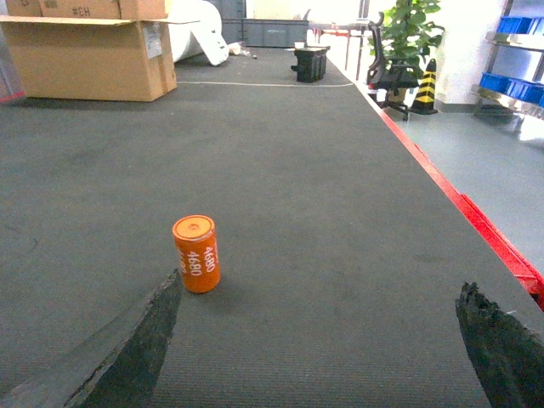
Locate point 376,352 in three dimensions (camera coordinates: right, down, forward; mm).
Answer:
(98, 141, 341)

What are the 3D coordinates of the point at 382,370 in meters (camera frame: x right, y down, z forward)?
(0.100, 0.153, 0.327)

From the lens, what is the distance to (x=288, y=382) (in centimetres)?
31.5

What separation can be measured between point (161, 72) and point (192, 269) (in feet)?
3.56

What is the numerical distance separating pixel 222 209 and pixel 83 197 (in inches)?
9.78

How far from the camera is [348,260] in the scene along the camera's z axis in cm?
45.8

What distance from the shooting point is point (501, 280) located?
1.418 ft

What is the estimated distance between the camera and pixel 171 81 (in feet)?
4.38

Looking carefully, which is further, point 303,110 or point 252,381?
point 303,110

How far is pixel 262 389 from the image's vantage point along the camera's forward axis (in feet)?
1.02

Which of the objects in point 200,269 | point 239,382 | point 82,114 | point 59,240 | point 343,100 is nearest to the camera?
point 239,382

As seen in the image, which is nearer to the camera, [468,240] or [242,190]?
[468,240]

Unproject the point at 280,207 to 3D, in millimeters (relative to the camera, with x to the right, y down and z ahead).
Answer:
(3, -6, 577)

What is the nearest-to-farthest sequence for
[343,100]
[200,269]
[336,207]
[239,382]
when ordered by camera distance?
[239,382], [200,269], [336,207], [343,100]

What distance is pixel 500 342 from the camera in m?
0.08

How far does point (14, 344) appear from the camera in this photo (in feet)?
1.11

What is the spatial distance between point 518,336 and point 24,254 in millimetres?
547

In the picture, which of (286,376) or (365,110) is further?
(365,110)

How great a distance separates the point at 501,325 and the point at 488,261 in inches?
17.63

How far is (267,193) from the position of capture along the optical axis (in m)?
0.62

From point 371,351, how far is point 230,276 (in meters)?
0.18

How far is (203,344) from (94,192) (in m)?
0.41

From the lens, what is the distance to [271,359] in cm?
33.2
